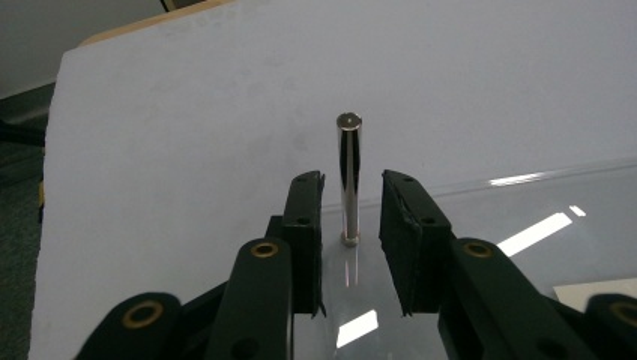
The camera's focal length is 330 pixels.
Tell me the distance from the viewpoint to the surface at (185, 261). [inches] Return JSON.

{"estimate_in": 5.4}

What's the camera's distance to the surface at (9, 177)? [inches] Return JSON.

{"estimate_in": 40.0}

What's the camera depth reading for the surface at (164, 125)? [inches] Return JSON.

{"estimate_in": 7.3}

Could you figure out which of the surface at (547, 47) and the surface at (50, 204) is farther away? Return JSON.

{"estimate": "surface at (547, 47)"}

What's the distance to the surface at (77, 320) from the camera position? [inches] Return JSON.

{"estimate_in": 5.1}

